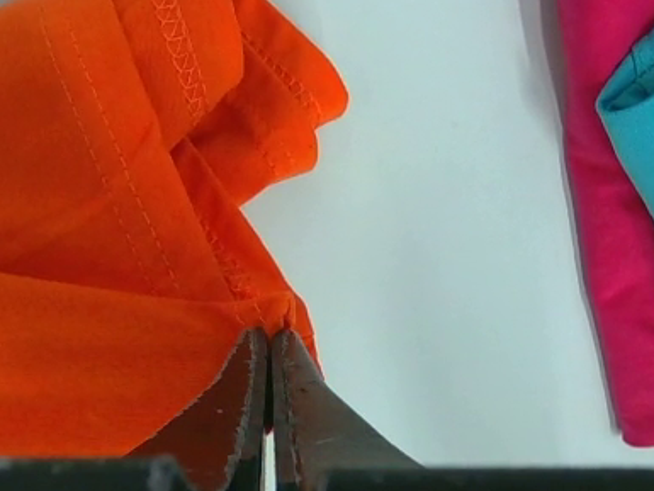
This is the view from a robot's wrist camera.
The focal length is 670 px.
Straight-line distance, the point at (651, 204) to the point at (355, 62), in inches? No need to be exact. Leave out the unit.
4
What's the camera depth reading for the point at (355, 62), in inches? No need to be exact. Leave out the unit.
9
Tell me the distance from the viewpoint to the point at (651, 204). In inches, please. No need to be exact. Leave out the unit.
9
Let me know the depth of the point at (493, 308). In inches, please. No need to be exact. Leave out the unit.
11
